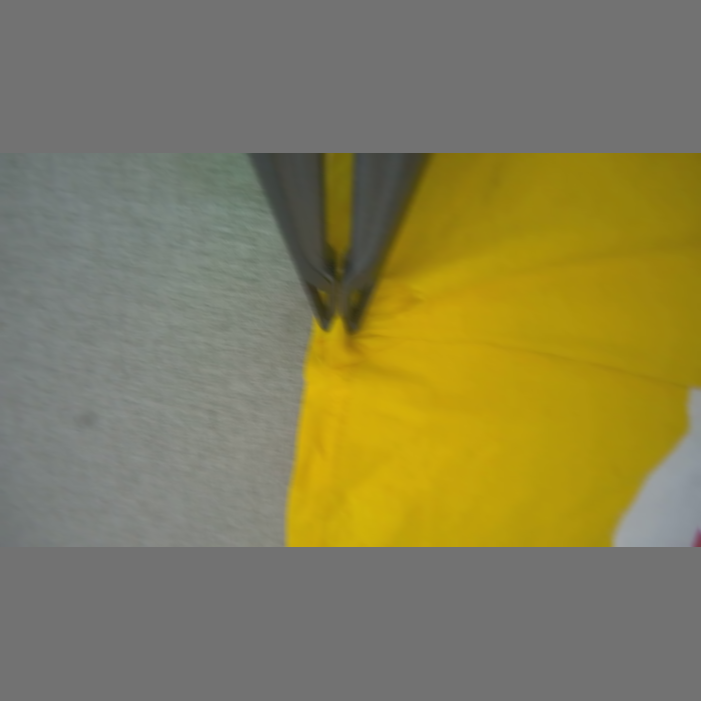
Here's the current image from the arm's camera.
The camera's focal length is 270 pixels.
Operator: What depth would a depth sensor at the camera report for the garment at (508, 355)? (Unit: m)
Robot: around 0.097 m
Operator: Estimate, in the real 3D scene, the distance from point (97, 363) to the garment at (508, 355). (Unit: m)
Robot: around 0.160 m
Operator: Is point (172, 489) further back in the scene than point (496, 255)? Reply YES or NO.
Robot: YES
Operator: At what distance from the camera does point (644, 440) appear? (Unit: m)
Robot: around 0.100 m
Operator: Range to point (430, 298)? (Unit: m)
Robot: around 0.094 m
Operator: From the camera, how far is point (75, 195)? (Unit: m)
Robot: around 0.094 m
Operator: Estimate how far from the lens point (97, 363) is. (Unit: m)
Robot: around 0.107 m
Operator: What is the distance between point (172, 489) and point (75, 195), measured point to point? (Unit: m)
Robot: around 0.123 m
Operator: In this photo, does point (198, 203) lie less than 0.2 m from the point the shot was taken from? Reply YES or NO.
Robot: YES
